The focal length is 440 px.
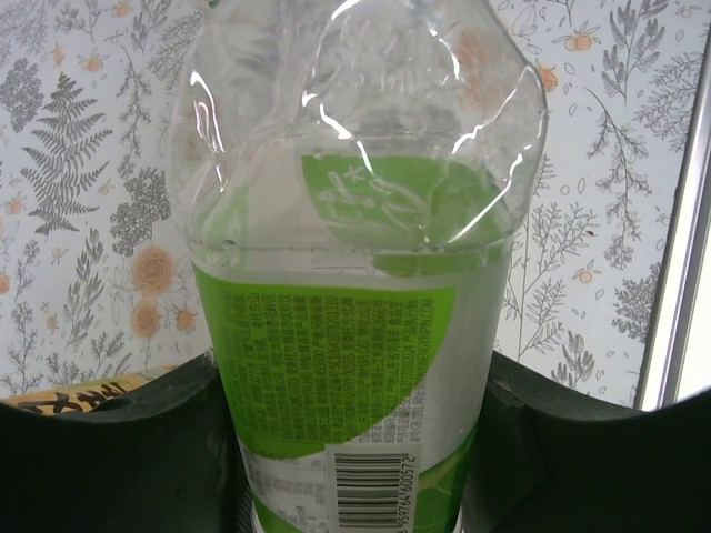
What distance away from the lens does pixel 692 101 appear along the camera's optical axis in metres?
0.294

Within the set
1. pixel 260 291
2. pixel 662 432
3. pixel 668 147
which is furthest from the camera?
pixel 668 147

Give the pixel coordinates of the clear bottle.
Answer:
[356,333]

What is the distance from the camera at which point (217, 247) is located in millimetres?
65

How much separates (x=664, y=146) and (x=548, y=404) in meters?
0.305

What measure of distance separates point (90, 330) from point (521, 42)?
426mm

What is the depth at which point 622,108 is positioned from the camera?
30.3 cm

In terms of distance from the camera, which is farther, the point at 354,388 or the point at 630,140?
the point at 630,140

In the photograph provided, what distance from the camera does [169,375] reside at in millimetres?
90

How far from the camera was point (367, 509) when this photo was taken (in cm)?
8.6

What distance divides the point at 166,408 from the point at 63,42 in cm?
49.5

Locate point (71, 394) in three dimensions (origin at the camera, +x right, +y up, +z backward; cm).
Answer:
(-15.1, -6.9, -23.3)

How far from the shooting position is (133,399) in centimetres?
7.7

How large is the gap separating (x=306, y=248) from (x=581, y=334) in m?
0.289

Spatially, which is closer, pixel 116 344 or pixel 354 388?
pixel 354 388

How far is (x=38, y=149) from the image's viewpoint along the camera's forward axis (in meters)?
0.414

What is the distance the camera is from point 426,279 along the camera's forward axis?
6.2cm

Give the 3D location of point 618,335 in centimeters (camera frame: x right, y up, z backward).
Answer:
(17.9, -4.6, -29.0)
